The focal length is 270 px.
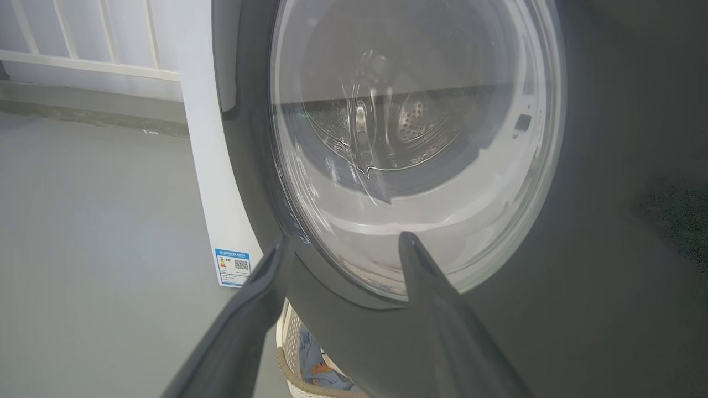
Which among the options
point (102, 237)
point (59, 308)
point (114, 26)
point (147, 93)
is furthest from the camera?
point (147, 93)

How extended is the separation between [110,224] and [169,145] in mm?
494

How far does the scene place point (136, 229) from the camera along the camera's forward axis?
0.694 meters

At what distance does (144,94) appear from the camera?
3.925ft

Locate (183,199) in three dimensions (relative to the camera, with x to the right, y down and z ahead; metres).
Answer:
(-0.507, 0.017, 0.822)

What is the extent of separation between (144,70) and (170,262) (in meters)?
0.903

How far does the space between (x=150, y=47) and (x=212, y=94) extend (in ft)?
3.234

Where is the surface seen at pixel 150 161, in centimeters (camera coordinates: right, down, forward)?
(-72.1, -11.8, 97.0)

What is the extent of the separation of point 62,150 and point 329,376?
1.196m

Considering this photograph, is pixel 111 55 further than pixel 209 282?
Yes

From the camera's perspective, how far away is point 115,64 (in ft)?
3.484

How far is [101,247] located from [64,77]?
1.071m

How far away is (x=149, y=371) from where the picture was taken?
17.37 inches

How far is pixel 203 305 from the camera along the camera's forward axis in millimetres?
553

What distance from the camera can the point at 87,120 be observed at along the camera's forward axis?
1.098 meters

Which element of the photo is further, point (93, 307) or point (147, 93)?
point (147, 93)

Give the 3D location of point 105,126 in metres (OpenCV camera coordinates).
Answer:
(-1.049, -0.292, 1.136)

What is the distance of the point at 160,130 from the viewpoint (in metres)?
1.143

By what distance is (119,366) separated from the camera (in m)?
0.438

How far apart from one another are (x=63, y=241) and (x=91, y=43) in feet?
2.820

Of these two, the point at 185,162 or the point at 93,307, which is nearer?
the point at 93,307

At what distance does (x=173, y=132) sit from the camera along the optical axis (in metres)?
1.151

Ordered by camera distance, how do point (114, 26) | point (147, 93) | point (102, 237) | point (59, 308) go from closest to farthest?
1. point (59, 308)
2. point (102, 237)
3. point (114, 26)
4. point (147, 93)
